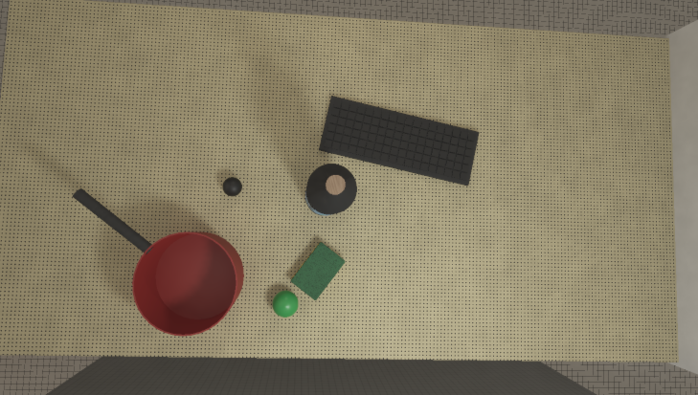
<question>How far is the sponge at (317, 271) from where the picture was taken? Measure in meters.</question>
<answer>0.90</answer>
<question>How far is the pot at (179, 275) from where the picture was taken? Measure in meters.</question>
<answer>0.89</answer>
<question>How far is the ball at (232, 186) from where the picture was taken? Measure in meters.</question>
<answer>0.88</answer>
